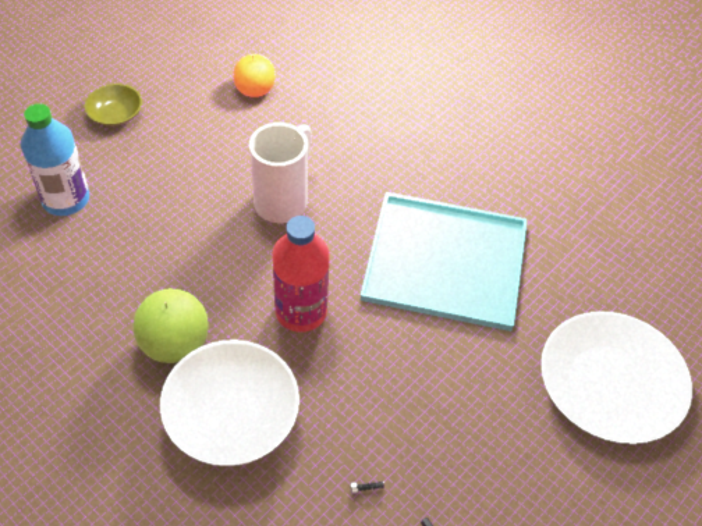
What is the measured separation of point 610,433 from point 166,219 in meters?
0.596

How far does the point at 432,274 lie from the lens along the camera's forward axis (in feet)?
3.626

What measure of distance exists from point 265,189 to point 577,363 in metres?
0.425

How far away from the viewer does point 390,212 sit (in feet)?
3.808

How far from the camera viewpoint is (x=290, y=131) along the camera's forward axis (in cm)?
110.0

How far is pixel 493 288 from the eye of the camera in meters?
1.097

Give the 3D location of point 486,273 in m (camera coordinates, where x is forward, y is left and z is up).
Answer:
(1.110, -0.168, -0.013)

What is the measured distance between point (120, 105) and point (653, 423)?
81.5 centimetres

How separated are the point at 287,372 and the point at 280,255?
5.07 inches

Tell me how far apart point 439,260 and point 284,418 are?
0.294 m

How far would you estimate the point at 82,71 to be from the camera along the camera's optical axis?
1.295 metres

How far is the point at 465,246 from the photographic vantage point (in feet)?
3.716

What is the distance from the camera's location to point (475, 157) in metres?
1.227

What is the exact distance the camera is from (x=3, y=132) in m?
1.218

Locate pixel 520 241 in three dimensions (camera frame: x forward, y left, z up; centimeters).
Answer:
(114.2, -21.5, 2.8)

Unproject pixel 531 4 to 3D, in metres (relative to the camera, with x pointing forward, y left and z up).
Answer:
(1.425, -0.286, 0.411)

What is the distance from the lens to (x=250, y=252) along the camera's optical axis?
1117 millimetres
